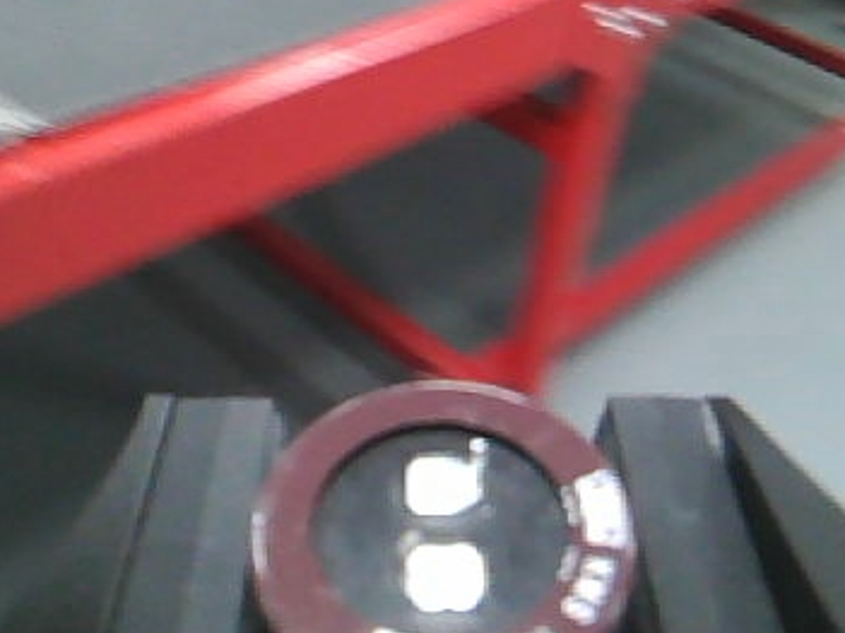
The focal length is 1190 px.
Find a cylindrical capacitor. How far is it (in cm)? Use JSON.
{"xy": [446, 547], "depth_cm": 9.6}
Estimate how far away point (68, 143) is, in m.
0.70
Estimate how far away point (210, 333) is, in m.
1.65
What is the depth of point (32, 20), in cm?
83.1
